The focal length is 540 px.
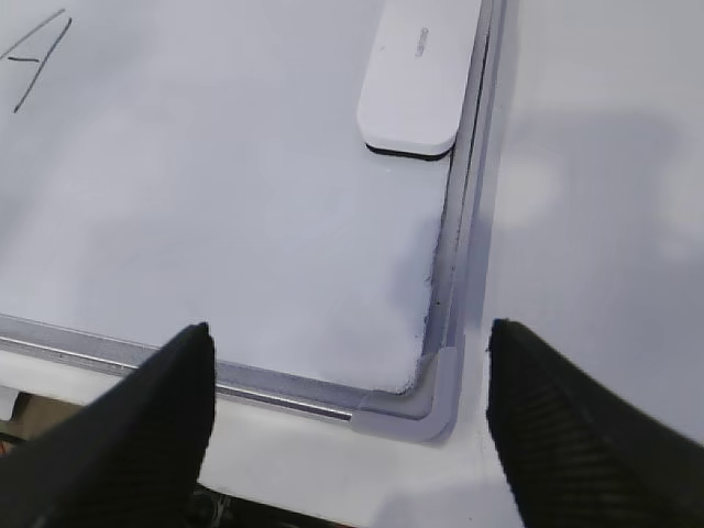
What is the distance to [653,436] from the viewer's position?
0.249ft

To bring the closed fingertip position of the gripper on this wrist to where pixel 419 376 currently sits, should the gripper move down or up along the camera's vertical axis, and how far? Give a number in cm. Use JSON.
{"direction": "down", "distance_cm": 4.1}

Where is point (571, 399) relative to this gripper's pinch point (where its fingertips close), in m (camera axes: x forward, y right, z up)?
(-0.036, 0.035, 0.001)

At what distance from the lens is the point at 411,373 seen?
0.270 meters

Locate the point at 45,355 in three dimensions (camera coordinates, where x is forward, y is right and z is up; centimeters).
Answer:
(29.1, -16.5, -6.0)

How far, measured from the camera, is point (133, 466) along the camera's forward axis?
0.261 feet

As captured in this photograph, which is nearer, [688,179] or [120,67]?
[688,179]

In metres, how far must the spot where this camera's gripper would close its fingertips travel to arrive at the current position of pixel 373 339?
0.163

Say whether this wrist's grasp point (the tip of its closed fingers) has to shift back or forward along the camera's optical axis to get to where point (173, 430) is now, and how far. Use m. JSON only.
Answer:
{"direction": "back", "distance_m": 0.025}

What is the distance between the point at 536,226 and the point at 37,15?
39.8 centimetres

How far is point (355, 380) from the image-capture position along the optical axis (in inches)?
10.73

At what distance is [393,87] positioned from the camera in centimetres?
32.0

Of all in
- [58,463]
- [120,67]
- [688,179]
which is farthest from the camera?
[120,67]

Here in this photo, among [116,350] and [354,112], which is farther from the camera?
[354,112]

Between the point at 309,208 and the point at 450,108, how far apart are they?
0.329ft

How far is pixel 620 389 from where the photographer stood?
271 mm

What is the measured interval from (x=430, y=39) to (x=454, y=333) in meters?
0.180

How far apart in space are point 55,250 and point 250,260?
119mm

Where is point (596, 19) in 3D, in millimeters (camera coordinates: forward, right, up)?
(376, 167, 155)

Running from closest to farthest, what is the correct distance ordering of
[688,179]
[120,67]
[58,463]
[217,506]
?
[58,463] → [217,506] → [688,179] → [120,67]

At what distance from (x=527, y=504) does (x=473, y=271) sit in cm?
20.8

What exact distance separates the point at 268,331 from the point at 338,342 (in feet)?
0.125

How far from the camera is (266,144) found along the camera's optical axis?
13.61 inches

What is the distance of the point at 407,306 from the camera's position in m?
0.288

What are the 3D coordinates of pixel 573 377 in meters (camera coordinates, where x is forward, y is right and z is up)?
(0.092, 0.037, -0.023)

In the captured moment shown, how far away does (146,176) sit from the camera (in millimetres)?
342

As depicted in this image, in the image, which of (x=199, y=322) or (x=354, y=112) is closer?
(x=199, y=322)
